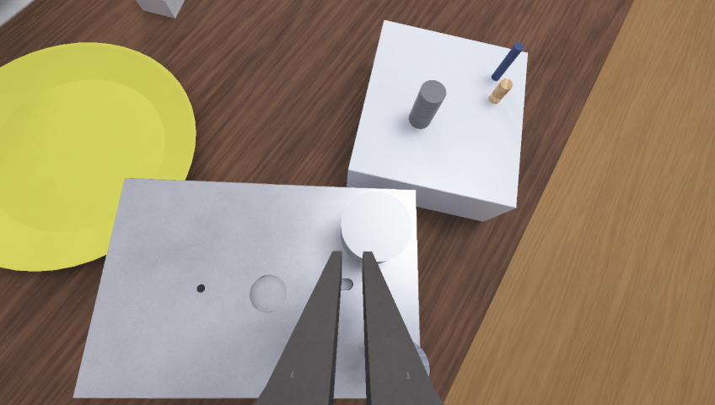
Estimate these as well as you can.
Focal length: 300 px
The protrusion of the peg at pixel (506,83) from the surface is 2 cm.
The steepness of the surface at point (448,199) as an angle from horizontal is 90 degrees.
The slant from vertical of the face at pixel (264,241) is 90 degrees.
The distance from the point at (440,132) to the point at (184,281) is 19 cm.
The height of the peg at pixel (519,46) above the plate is 3 cm.
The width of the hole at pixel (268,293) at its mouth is 2 cm.
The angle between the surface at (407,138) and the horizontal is 0 degrees.
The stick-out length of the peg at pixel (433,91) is 3 cm.
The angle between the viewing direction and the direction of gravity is 15 degrees.
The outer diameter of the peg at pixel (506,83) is 1 cm.
